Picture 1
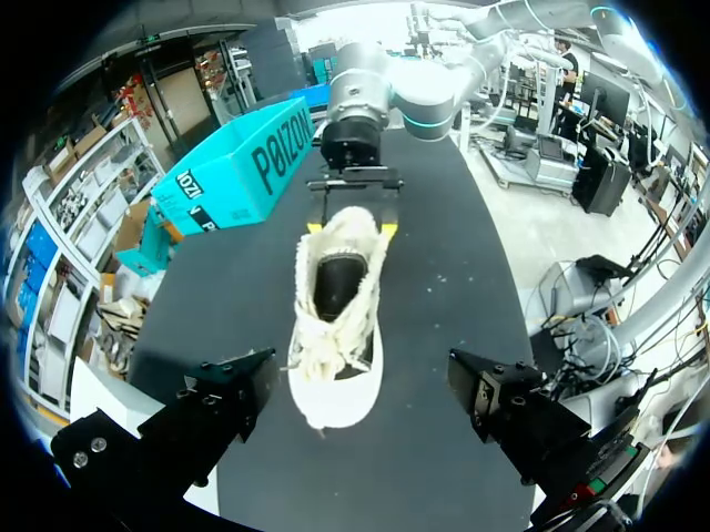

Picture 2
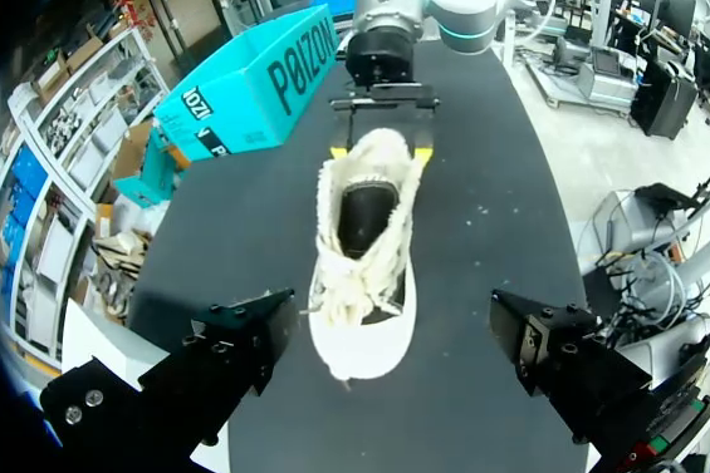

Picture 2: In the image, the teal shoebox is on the left.
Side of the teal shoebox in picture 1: left.
